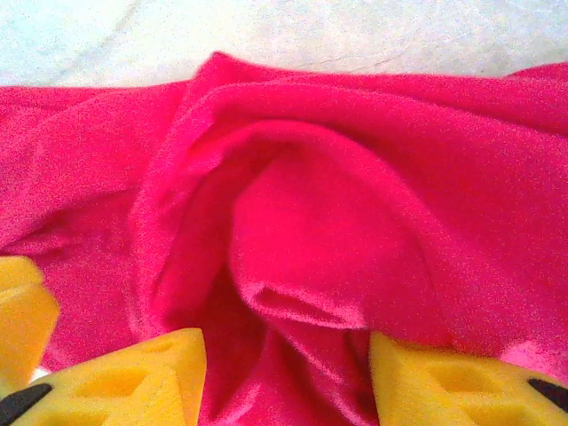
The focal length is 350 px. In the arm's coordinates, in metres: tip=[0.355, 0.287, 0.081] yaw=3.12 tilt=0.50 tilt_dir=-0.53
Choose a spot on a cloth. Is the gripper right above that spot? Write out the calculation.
Cloth: at (288, 213)
Where the gripper would land: (285, 345)
Gap right in the image ≈ -0.002 m
Gap up in the image ≈ 0.034 m
Image right, in the arm's axes = (cos(yaw), sin(yaw)) = (cos(3.12), sin(3.12)) = (-1.000, 0.022)
Image up, in the arm's axes = (-sin(yaw), cos(yaw)) = (-0.022, -1.000)
Move = gap right × image right + gap up × image up = -0.002 × (-1.000, 0.022) + 0.034 × (-0.022, -1.000) = (0.001, -0.034) m
Target = tip + move = (0.355, 0.287) + (0.001, -0.034) = (0.356, 0.253) m
Length of the move = √(0.001² + (-0.034)²) = 0.034 m
Lined up (within 0.02 m)? 0.034 ≥ 0.02, so no
